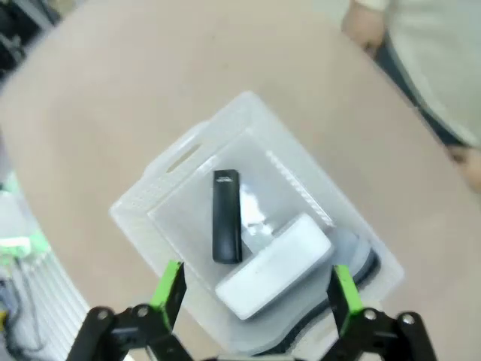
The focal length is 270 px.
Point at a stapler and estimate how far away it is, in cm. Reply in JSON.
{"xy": [226, 216], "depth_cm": 31.3}
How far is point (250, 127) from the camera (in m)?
0.362
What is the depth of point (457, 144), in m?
0.357
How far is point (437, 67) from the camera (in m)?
0.298
